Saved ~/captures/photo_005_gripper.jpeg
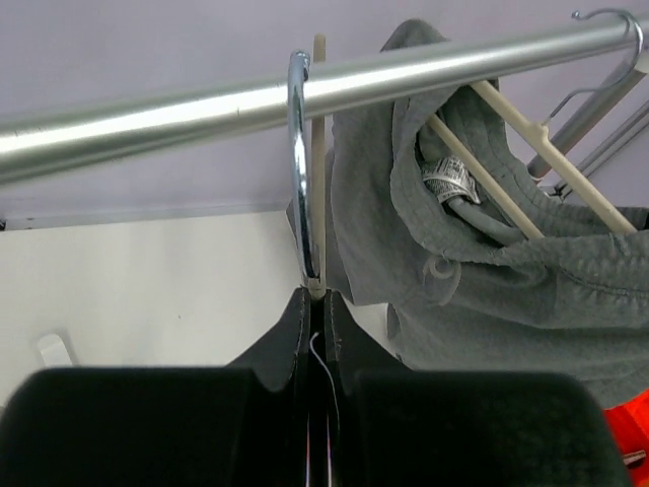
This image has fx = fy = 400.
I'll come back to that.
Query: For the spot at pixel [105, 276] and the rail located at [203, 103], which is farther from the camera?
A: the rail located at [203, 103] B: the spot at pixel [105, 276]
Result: B
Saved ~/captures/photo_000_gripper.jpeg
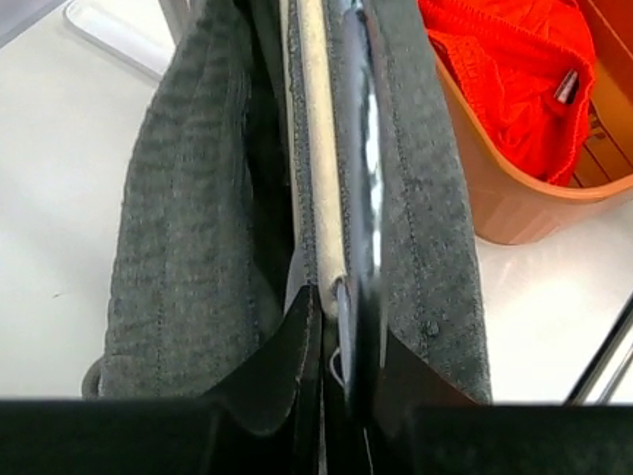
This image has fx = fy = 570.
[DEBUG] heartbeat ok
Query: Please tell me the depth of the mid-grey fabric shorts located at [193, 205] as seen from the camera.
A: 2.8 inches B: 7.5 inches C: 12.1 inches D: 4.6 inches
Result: B
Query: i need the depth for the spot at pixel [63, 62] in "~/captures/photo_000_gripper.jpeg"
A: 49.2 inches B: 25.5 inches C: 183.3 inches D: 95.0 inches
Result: B
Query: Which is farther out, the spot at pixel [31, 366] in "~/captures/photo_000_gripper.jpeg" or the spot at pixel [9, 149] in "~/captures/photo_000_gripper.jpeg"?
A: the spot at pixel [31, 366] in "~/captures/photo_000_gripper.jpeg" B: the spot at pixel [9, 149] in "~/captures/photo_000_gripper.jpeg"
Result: B
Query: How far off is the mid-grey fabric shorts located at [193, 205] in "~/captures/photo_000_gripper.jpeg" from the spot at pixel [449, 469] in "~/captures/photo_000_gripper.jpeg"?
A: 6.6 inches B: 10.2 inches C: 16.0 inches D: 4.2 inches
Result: A
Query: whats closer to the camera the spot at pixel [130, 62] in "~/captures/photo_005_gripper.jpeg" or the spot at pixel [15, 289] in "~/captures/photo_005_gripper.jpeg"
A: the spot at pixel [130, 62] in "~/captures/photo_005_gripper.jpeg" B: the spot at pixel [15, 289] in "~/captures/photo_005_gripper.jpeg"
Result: A
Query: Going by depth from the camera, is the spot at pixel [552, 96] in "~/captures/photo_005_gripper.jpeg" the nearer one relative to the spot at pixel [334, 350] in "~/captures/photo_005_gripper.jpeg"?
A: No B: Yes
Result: A
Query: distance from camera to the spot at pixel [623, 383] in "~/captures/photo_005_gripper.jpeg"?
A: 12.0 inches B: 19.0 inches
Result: A
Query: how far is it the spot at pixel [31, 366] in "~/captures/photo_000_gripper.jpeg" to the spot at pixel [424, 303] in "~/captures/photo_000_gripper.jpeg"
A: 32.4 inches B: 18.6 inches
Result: B
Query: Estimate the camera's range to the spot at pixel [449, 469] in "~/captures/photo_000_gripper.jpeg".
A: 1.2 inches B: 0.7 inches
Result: A
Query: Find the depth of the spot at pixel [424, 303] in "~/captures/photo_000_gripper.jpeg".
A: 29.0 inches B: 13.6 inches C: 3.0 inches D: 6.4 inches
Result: D
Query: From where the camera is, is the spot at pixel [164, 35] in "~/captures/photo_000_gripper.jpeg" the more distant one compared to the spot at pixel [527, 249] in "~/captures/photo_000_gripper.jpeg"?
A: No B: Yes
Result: B
